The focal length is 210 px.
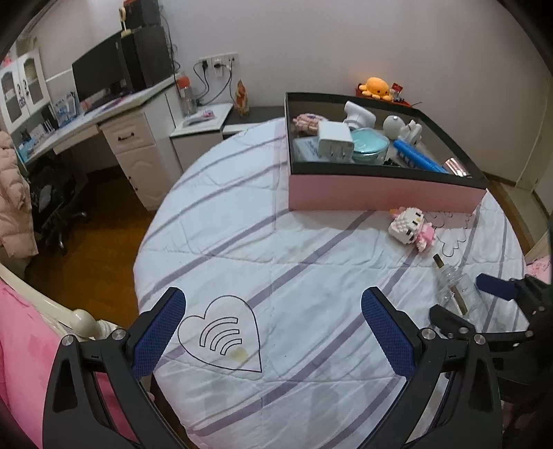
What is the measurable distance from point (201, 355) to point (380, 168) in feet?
0.733

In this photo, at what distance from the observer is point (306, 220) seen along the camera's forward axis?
21.2 cm

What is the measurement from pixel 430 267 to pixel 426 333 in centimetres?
14.5

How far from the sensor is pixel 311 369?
0.410ft

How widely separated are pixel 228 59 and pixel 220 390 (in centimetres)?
142.8

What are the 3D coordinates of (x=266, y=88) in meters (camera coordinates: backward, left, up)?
(-1.130, 0.030, 0.870)

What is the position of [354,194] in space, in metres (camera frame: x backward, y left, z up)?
(-0.203, -0.084, 0.033)

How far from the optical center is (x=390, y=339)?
7.3 cm

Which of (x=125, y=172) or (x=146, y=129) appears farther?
(x=125, y=172)

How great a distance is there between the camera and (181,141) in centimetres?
102.7

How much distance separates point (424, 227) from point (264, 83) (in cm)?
130.4

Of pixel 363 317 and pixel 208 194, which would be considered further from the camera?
pixel 208 194

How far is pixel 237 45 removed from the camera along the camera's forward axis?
2.954 ft

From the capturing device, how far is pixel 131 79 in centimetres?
72.7

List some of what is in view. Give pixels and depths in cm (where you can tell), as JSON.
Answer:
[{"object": "pink-sided tray", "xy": [380, 189], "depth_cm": 19.5}, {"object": "rose-gold tin", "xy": [456, 162]}, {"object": "white figurine", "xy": [401, 125], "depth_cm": 27.7}, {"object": "white plug adapter", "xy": [335, 141], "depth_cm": 20.6}, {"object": "white desk", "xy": [113, 128], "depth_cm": 75.6}, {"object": "round tabletop", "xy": [241, 221], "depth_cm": 21.4}]

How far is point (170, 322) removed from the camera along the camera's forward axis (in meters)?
0.090

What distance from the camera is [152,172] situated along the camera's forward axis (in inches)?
39.67

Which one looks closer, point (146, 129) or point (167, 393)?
point (167, 393)
